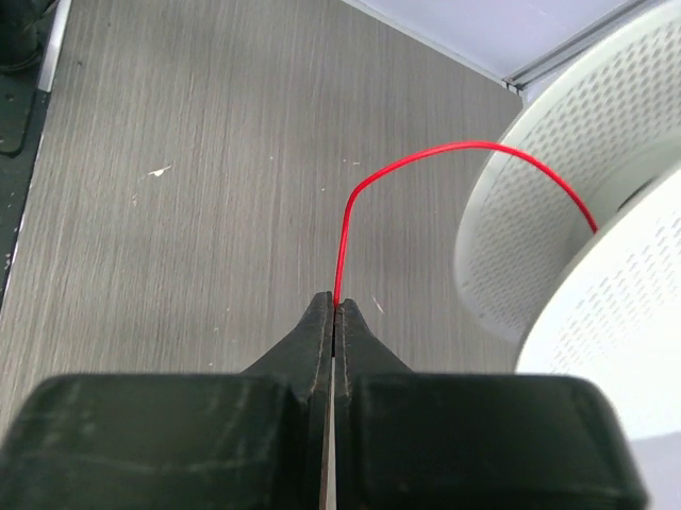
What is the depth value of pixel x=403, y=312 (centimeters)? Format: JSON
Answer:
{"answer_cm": 54.3}
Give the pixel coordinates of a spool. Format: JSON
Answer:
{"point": [564, 244]}
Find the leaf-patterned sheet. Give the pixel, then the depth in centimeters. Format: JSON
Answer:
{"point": null, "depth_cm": null}
